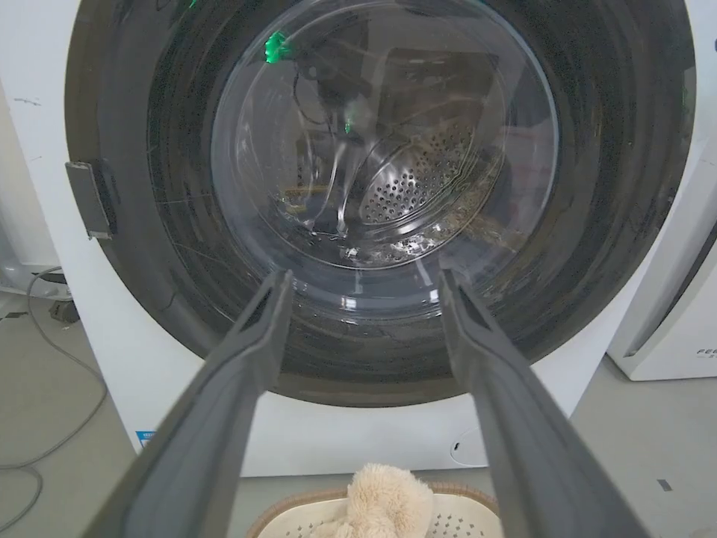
Prompt: Estimate the distance that separates the washing machine door at pixel <383, 202> and the spot at <320, 182>. Give it in centimetres. Roughly is fine.
Response: Around 7 cm, point to point.

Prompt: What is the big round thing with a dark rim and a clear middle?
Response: It is the door of a front-loading washing machine.

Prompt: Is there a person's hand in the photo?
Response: No, there isn't.

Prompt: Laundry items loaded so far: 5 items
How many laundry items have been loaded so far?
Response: 5 items

Prompt: how far away is the spot at <429, 55> from the camera in this shot
Give it in centimetres. Roughly is fine.
Response: The camera is 29 cm from the spot at <429, 55>.

Prompt: Give me the difference in range between the spot at <497, 183> and the spot at <655, 205>, the first being farther. Give it in centimetres. Roughly is fine.
Response: 6 cm.

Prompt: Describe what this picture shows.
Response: A two-fingered gripper points at a white front-loading washing machine with a closed round door, and a basket holding something fluffy and cream-coloured sits on the floor in front of it.

